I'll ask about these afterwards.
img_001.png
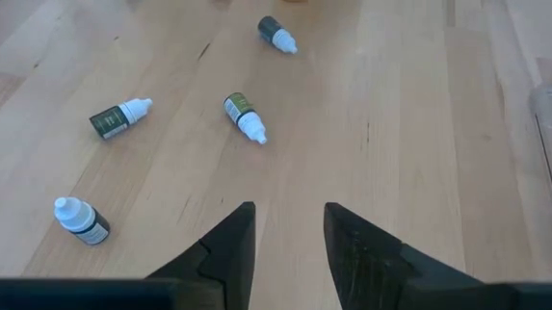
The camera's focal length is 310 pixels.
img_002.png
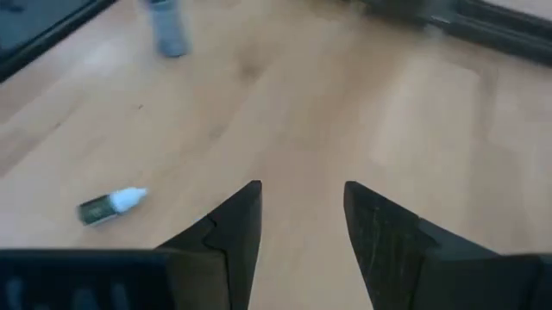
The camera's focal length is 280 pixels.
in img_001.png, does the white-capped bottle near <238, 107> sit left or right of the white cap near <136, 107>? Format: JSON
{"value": "right"}
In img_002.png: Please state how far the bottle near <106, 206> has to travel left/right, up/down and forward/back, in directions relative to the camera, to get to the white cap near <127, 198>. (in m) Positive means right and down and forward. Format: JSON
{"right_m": 0.013, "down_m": -0.006, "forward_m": 0.006}
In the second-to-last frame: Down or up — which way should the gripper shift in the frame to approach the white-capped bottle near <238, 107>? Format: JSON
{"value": "up"}
